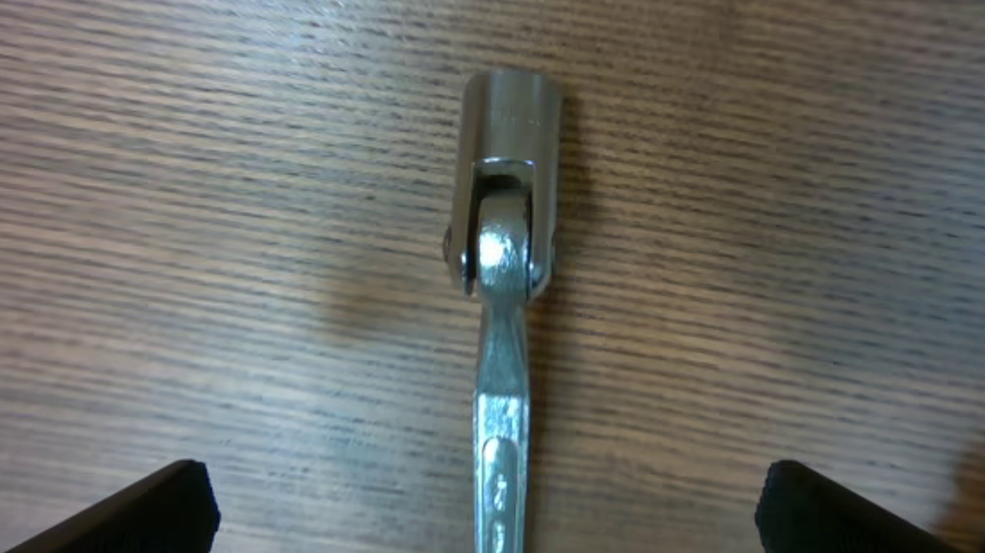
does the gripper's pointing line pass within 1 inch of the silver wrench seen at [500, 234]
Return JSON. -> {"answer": false}
